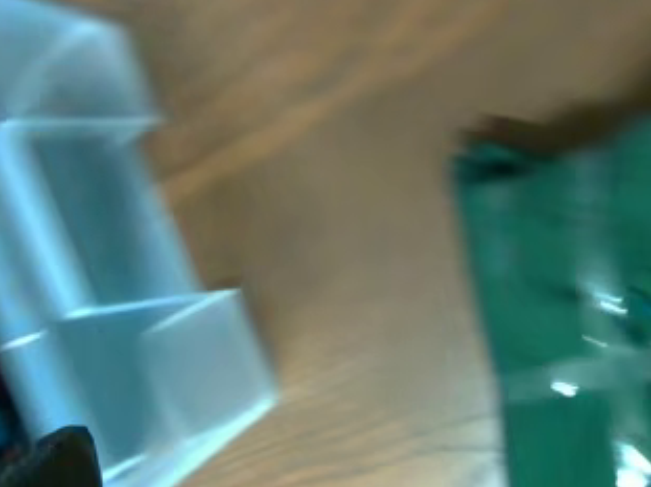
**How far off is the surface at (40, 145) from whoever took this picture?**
Looks like 32.3 cm.

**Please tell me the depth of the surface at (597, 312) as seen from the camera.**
24.4 cm or so.

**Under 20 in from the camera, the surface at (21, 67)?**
yes

